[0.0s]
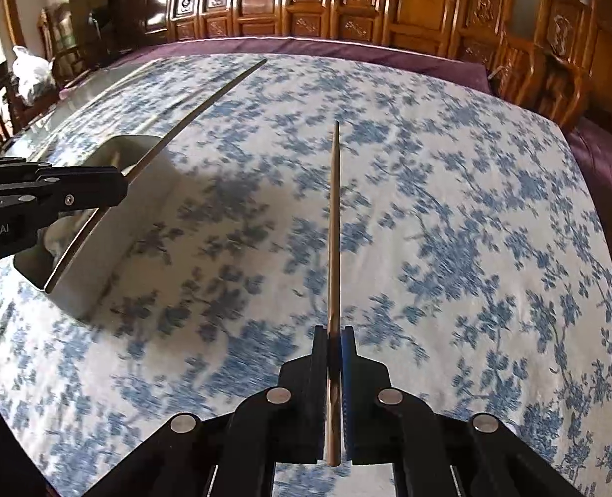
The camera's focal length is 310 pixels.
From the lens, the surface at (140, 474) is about 49 mm away.
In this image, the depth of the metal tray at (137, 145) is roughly 322 mm.
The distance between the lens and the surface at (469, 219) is 280 mm.
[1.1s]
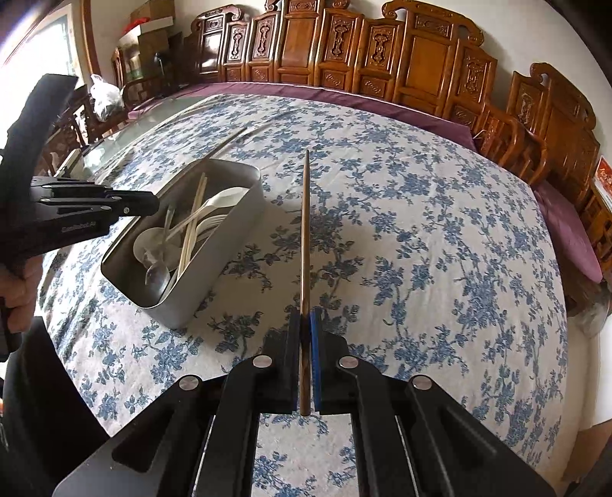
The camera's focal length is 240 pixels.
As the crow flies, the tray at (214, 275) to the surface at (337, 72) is 1262 mm.
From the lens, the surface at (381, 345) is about 205 mm away.
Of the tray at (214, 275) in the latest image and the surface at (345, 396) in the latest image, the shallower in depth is the surface at (345, 396) in the latest image.
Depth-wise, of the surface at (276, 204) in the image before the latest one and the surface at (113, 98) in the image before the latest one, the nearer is the surface at (276, 204) in the image before the latest one.
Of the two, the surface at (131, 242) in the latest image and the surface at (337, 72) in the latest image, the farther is the surface at (337, 72) in the latest image.
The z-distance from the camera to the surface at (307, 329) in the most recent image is 114 mm.
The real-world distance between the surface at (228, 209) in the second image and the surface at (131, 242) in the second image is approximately 131 mm.
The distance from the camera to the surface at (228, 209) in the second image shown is 273 mm.
